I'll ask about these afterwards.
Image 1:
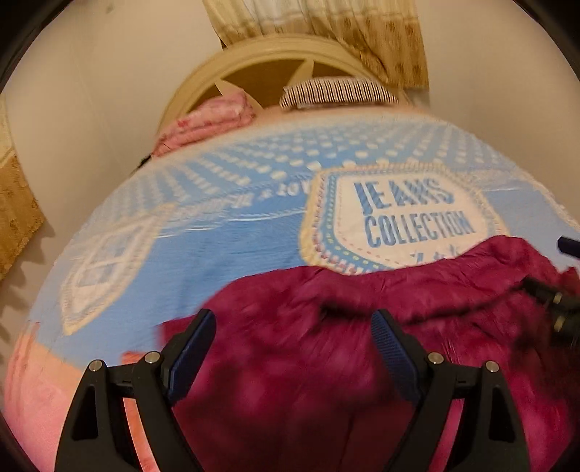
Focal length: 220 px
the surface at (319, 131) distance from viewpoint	64 cm
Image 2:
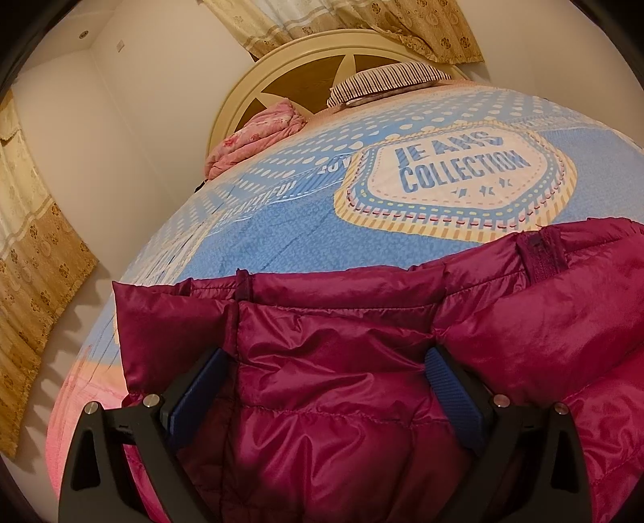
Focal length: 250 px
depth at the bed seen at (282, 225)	29 cm
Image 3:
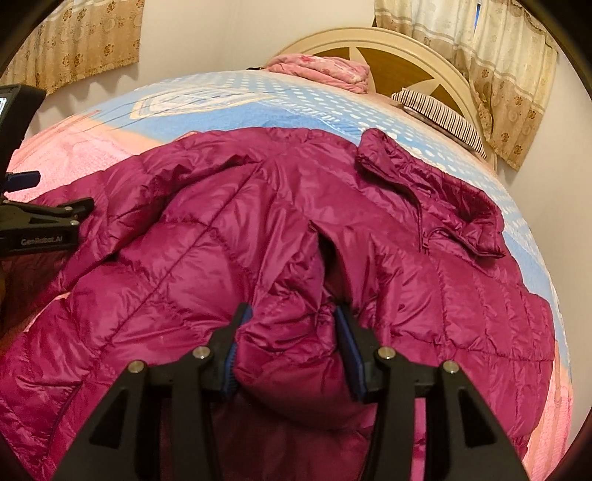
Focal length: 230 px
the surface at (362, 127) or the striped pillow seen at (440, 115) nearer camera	The surface at (362, 127)
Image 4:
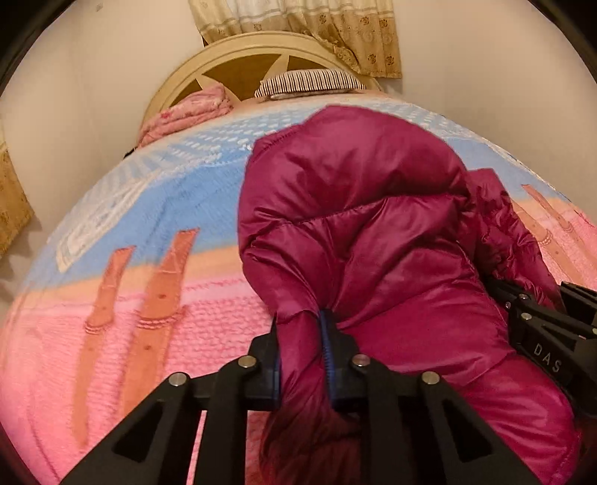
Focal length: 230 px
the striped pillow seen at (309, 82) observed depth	103 cm
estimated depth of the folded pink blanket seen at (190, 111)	96 cm
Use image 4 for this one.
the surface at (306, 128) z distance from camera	13 cm
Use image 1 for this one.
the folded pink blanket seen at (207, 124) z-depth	94 cm
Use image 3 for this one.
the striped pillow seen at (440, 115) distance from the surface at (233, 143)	130 cm
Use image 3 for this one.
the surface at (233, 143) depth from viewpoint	18 cm
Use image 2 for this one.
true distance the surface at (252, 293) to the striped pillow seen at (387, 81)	126 cm
